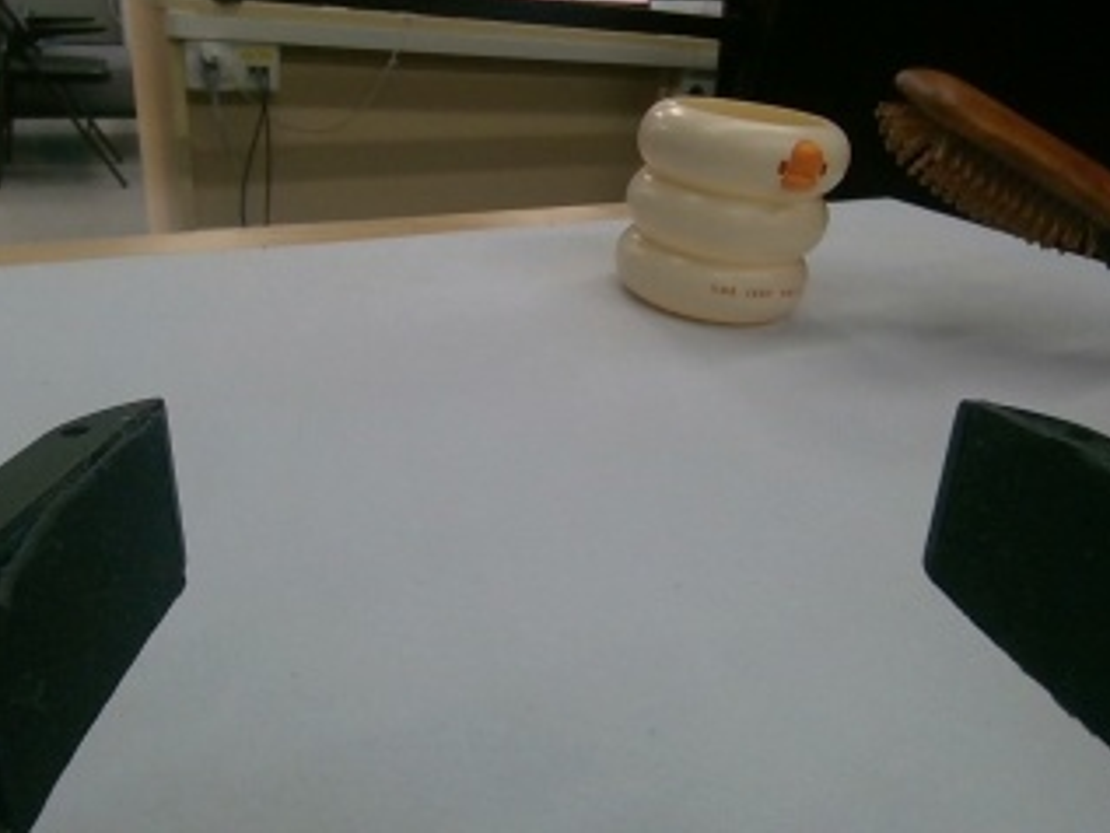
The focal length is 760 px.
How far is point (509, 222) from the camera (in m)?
0.604
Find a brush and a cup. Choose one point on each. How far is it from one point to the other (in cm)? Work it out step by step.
Brush: pixel (1017, 162), depth ~ 35.0 cm
Cup: pixel (726, 208), depth ~ 36.5 cm
Offset in the image plane ~ 13.2 cm
Depth offset = 36.5 - 35.0 = 1.5 cm
Distance = sqrt(offset in the image plane**2 + depth offset**2) = sqrt(13.2**2 + 1.5**2) = 13.3 cm
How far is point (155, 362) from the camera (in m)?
0.315
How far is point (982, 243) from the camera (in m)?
0.593
